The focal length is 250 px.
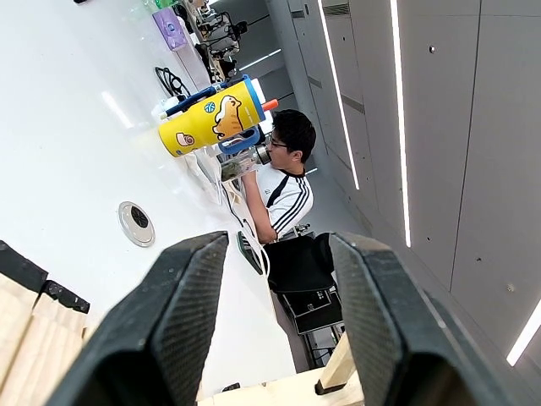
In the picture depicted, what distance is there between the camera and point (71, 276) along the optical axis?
0.655ft

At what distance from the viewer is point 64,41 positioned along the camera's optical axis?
329 mm

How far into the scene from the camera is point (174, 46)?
0.999m

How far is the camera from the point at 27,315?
14.1 centimetres

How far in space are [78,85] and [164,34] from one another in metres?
0.861

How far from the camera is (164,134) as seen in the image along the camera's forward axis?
1.677 feet

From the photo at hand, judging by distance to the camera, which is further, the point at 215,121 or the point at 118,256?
the point at 215,121

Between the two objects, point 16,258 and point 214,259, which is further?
point 16,258

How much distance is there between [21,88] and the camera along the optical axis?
228 mm

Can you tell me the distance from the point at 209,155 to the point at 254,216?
47.9 cm

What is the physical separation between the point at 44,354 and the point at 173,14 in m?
1.206

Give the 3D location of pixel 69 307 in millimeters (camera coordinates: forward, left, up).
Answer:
(168, 135, -56)

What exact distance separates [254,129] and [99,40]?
311 mm

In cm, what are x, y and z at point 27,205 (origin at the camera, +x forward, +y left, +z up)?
(18.9, 18.5, 1.2)

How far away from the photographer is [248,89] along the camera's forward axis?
49.6 centimetres

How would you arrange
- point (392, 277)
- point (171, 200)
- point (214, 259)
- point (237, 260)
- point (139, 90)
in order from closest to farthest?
1. point (392, 277)
2. point (214, 259)
3. point (171, 200)
4. point (139, 90)
5. point (237, 260)

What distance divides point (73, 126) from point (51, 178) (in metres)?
0.090

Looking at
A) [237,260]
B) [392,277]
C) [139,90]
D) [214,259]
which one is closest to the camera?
[392,277]

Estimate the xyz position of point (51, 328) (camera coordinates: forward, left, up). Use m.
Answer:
(0.150, 0.133, -0.063)

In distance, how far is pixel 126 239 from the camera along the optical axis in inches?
10.97

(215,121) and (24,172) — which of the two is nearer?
(24,172)

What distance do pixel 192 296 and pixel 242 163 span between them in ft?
2.612

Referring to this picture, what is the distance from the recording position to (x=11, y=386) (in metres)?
0.119
